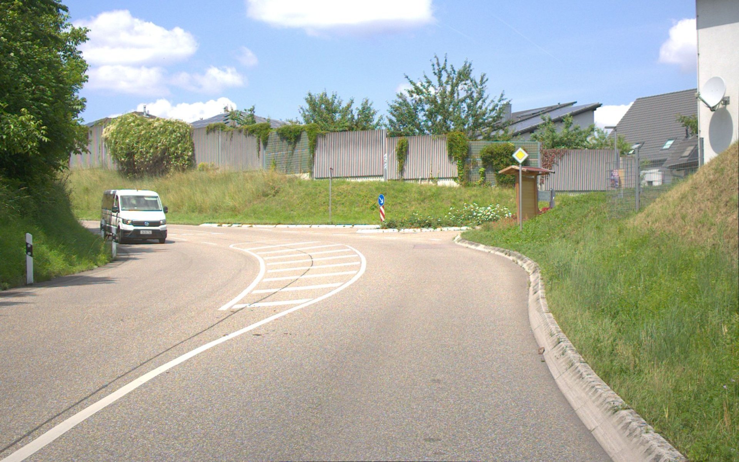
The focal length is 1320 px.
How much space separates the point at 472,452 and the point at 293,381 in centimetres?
349

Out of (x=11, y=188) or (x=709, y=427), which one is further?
(x=11, y=188)

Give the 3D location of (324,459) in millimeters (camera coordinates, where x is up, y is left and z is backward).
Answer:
(-1426, 262, -8129)

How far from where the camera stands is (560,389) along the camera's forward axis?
37.6ft

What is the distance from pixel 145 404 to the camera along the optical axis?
10168 mm

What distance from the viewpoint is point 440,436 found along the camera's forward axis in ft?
29.3

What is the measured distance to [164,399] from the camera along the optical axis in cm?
1037

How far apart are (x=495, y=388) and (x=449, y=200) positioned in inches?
2687

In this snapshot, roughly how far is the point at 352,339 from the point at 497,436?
6.55 m

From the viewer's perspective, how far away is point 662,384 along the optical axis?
9.82 metres

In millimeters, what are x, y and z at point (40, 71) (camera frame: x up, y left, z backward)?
(4440, 9432, -38059)

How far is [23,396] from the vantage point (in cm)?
1049

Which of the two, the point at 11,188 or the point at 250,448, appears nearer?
the point at 250,448

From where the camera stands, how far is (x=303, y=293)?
2342 cm

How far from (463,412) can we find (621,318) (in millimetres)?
5313

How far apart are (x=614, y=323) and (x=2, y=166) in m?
25.4

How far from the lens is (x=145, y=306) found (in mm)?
19830

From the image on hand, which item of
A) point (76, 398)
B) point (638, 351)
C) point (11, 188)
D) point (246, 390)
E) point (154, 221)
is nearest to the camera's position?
point (76, 398)

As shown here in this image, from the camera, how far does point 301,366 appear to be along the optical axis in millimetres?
12664

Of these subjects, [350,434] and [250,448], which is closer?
[250,448]

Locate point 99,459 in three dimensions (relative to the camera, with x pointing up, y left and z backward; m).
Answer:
(-1.40, 1.62, -7.97)

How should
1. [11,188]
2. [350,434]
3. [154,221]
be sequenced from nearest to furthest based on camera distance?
[350,434]
[11,188]
[154,221]

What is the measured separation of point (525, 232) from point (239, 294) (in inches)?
898
